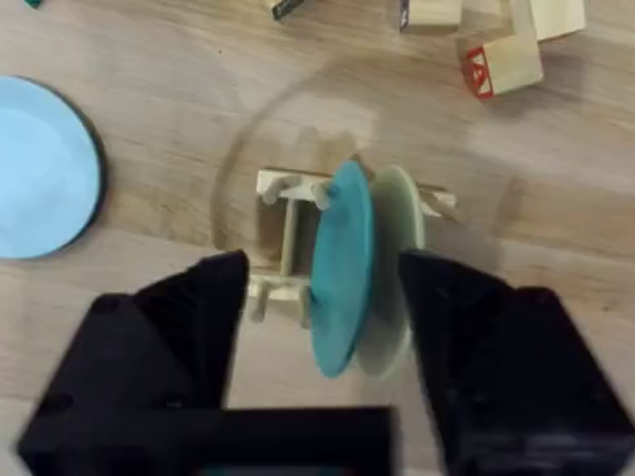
Which object, the point at (500, 243) or the point at (400, 335), has more distance to the camera? Answer: the point at (500, 243)
What depth would a depth sensor at the camera report for the point at (171, 89)? A rough figure will do. Answer: 12 inches
how far apart the point at (171, 89) and the point at (421, 158)
A rough figure will do. Answer: 6 inches
In this picture, how far from the camera is the point at (421, 158)? A rough figure will do. Answer: 12 inches
In this photo, does the point at (0, 418) lie less than 8 inches from the point the shot was taken from? Answer yes or no. Answer: no
